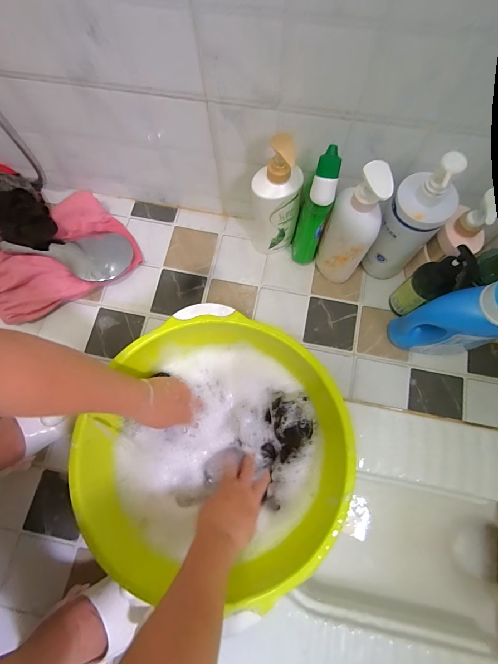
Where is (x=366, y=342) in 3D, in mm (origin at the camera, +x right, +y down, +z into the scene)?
(222, 21, 612)

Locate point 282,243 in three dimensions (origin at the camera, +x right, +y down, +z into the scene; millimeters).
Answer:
(66, -172, 631)

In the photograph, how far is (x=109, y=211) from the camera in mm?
699

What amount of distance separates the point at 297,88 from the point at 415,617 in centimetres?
81.4

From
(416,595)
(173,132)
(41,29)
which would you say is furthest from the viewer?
(416,595)

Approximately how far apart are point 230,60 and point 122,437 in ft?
1.737

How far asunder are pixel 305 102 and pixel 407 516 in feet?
2.474

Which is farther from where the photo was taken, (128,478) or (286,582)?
(128,478)

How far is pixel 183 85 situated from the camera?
1.415ft

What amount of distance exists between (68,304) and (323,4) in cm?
60.7

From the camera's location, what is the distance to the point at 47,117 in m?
0.544

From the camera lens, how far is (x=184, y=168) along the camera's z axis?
1.913 feet

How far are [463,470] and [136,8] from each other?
0.804 m

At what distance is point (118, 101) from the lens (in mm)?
482

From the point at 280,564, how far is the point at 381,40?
24.01 inches

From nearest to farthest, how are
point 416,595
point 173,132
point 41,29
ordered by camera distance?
1. point 41,29
2. point 173,132
3. point 416,595

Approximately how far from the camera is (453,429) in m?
0.569

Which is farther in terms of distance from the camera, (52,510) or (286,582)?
(52,510)

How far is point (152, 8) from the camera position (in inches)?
14.04

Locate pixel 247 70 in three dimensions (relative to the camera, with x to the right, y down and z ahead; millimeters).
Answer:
(-2, -318, 393)

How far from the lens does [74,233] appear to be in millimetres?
667

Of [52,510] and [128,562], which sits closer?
[128,562]

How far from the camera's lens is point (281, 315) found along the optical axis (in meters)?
0.629
